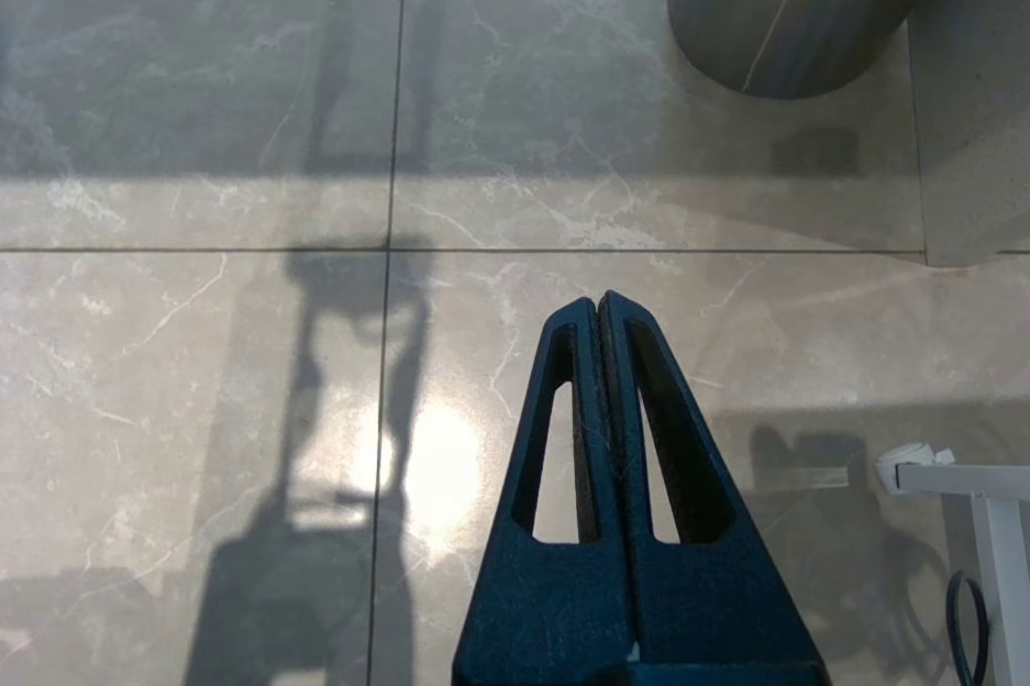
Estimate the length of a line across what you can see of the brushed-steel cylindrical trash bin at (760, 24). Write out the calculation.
Actual size: about 19.5 cm
Endpoints: (672, 24), (898, 24)
Size in the image = 898 - 672 = 226 px
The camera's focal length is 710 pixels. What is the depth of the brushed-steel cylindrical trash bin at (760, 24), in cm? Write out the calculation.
Depth = focal length * actual size / size in the image = 710 * 19.5 / 226 = 61.3 cm
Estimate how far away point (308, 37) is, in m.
0.698
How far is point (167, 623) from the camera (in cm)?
62.1
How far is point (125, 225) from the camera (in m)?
0.677
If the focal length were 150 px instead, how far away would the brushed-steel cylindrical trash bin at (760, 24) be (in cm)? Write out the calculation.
Depth = focal length * actual size / size in the image = 150 * 19.5 / 226 = 12.9 cm
